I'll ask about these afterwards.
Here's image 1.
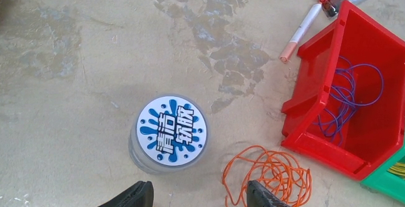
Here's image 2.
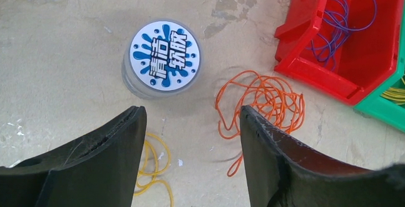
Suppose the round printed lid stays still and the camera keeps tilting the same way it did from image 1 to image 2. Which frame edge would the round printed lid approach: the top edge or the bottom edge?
the top edge
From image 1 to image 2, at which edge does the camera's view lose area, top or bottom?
top
